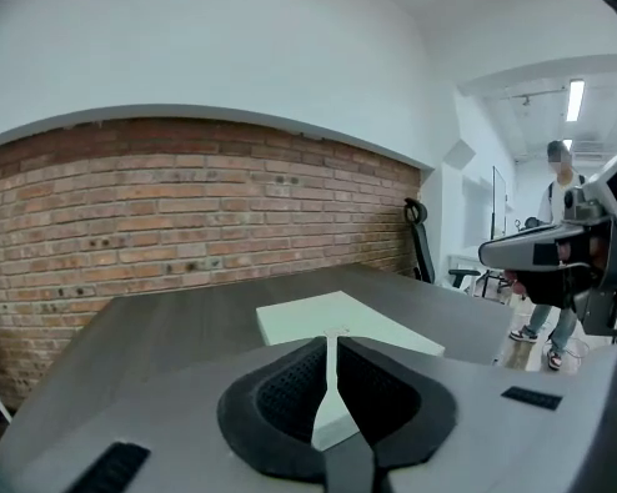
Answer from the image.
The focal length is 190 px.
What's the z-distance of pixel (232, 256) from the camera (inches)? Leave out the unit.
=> 30.4
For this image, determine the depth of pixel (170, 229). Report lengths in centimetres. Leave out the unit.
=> 65.0
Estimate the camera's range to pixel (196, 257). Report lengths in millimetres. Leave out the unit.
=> 707
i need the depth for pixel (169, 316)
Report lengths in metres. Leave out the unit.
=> 0.484
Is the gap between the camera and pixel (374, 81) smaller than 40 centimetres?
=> No.
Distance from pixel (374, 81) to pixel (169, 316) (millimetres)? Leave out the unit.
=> 1421
